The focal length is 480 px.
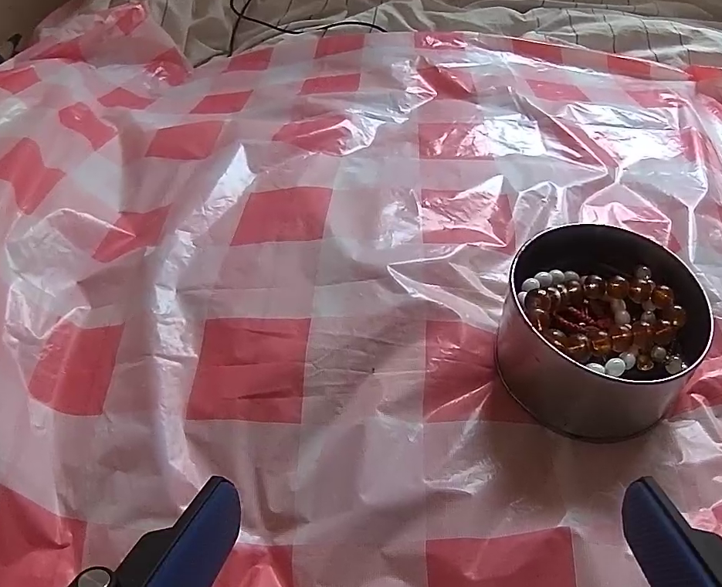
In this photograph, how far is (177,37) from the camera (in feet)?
1.732

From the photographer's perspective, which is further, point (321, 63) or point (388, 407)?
point (321, 63)

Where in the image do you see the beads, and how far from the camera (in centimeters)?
[610,312], 19.4 centimeters

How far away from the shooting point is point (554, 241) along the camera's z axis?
0.218 metres

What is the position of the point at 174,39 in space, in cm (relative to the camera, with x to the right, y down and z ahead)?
(-25.1, -33.2, 52.3)

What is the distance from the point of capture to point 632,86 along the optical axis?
42.9 cm

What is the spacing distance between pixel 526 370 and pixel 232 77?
0.475m

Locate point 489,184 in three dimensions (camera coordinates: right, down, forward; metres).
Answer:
(0.084, -0.075, 0.309)

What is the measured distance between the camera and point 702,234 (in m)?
0.255

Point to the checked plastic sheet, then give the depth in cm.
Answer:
(278, 347), 22.5 cm

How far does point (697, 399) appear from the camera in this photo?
0.185 meters

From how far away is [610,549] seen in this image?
0.140 metres

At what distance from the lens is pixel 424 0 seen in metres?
0.604

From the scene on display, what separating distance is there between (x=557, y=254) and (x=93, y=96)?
1.488ft

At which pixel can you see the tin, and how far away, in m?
(606, 351), 0.177 m

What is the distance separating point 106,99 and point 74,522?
0.411 meters

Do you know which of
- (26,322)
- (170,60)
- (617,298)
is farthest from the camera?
(170,60)

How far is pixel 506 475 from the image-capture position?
0.570 ft

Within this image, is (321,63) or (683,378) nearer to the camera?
(683,378)

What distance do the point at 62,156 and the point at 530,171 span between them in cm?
35.4
